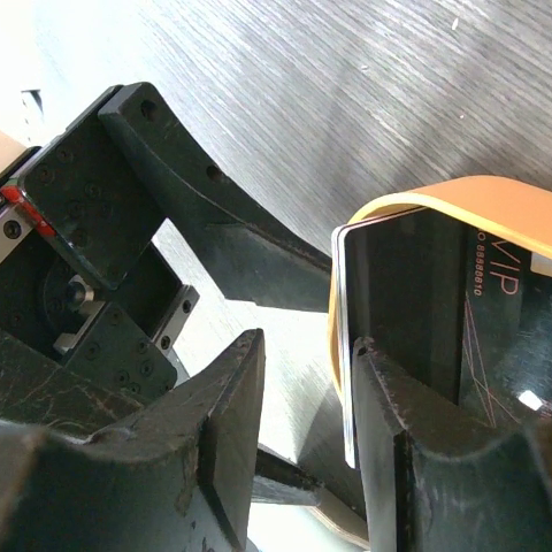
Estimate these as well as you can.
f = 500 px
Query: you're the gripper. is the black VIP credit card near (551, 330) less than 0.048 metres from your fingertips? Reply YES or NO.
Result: NO.
